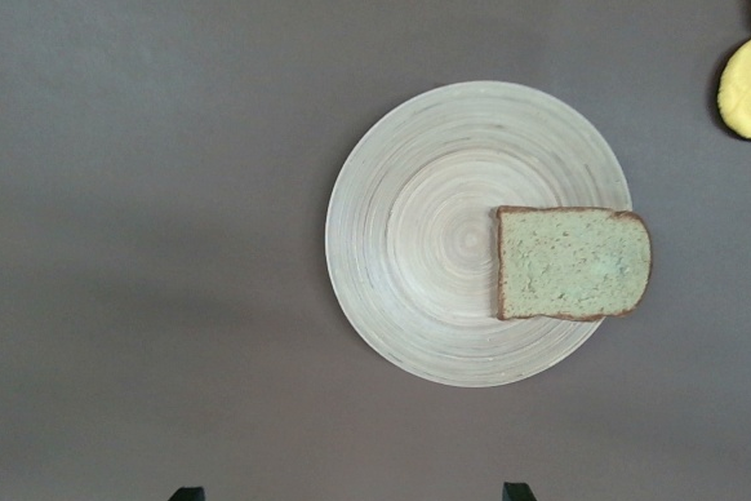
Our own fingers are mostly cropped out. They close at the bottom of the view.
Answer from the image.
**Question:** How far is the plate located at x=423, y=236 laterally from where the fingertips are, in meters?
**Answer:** 0.046 m to the right

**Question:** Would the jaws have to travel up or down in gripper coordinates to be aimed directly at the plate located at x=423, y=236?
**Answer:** up

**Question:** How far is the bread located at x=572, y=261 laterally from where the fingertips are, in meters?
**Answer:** 0.189 m to the right

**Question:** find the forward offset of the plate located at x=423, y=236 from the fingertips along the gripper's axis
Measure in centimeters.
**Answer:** 36.9 cm

